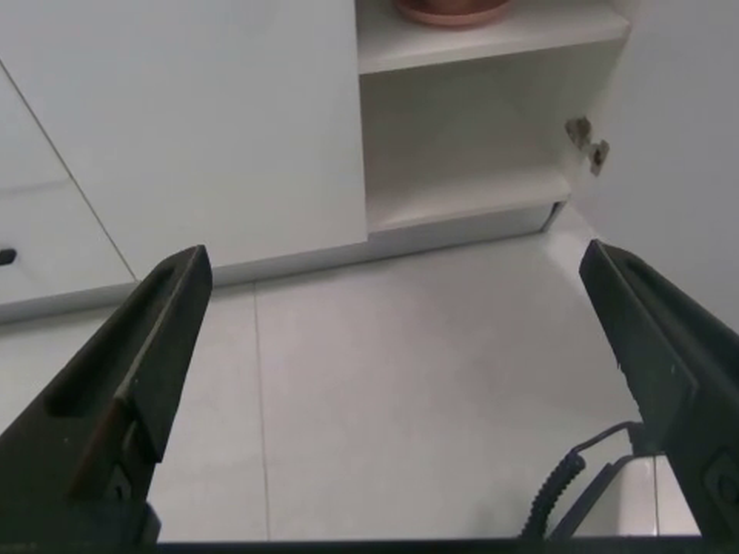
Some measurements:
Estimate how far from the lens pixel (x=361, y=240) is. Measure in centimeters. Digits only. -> 82.7
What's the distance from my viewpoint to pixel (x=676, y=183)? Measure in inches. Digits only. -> 25.9
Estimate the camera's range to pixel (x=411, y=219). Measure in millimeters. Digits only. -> 834
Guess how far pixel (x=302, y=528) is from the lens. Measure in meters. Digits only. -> 0.653
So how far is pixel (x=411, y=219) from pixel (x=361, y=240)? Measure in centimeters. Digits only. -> 9.1
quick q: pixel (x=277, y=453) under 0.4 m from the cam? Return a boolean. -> false
